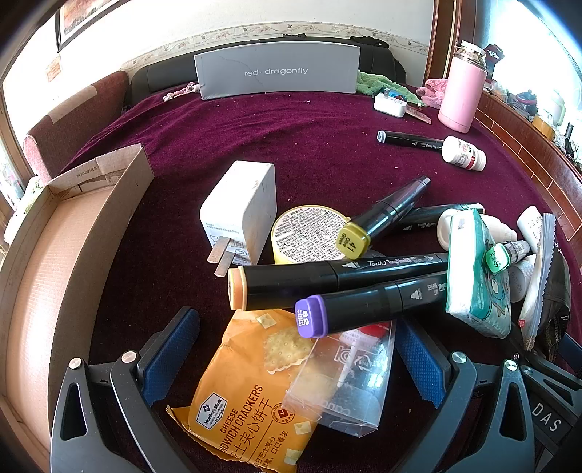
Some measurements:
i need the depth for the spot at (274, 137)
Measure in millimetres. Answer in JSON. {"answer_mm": 215}
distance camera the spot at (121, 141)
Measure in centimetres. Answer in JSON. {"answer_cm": 25.6}
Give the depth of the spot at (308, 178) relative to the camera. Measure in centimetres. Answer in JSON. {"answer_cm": 17.3}
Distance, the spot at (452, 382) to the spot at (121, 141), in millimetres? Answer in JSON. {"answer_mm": 449}
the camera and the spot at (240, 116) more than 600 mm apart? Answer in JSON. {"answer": false}
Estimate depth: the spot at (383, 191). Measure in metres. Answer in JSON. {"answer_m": 0.166}
